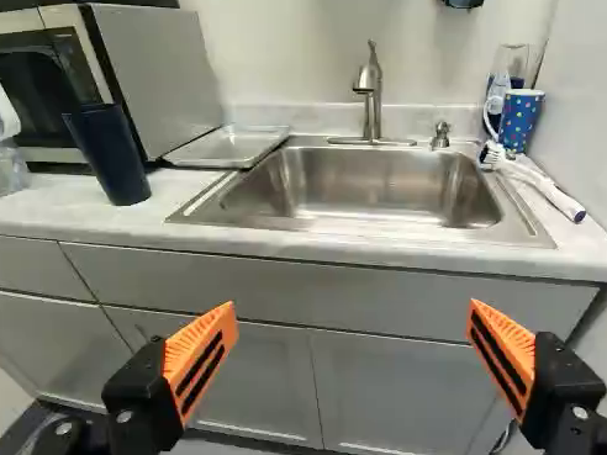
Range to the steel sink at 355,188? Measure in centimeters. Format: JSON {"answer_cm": 88.6}
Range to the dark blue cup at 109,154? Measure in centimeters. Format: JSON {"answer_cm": 50.2}
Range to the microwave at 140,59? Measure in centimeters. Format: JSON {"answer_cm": 61.3}
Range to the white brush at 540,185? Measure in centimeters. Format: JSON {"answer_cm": 57.2}
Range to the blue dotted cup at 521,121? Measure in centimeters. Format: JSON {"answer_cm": 71.7}
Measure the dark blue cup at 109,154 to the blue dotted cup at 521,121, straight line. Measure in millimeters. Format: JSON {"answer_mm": 873}
